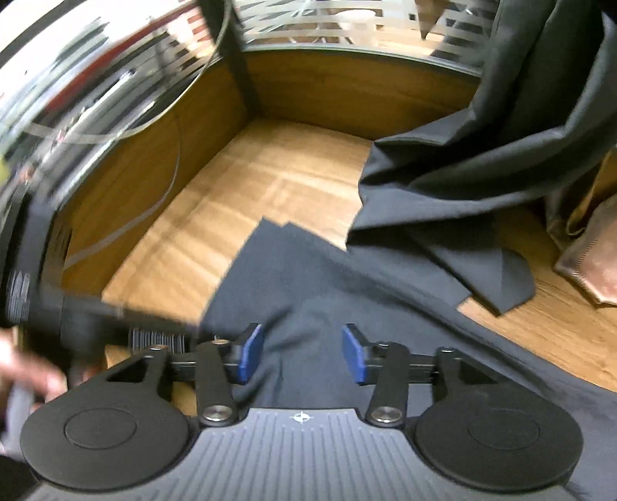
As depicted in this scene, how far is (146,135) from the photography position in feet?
1.06

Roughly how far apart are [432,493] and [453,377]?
0.138ft

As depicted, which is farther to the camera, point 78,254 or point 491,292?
point 78,254

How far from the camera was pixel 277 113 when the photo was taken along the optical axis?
43.3cm

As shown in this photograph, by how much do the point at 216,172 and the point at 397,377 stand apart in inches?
15.94

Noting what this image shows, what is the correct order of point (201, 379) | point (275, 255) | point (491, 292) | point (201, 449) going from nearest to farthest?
point (201, 449), point (201, 379), point (491, 292), point (275, 255)

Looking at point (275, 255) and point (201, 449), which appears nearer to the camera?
point (201, 449)

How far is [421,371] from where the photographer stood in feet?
0.26

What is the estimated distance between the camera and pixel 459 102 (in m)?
0.24

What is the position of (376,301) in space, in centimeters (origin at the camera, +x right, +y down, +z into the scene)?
(6.7, 3.2, 24.6)

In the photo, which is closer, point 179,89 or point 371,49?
point 371,49

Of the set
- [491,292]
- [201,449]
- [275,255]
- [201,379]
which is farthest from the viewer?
[275,255]

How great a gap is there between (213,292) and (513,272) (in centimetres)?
31.0

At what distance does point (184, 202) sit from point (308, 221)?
7.80 inches

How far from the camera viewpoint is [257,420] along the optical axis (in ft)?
0.18

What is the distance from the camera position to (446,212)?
22.9 cm

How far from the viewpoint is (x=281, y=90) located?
15.04 inches

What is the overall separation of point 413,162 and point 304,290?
18.2cm

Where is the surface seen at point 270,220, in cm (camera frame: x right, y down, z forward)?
(-3.4, -5.1, 32.6)

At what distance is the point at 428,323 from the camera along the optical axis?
227 mm

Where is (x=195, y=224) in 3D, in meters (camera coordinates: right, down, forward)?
(-0.140, -0.054, 0.362)

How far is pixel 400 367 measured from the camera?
78 millimetres

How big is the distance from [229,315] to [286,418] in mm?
233
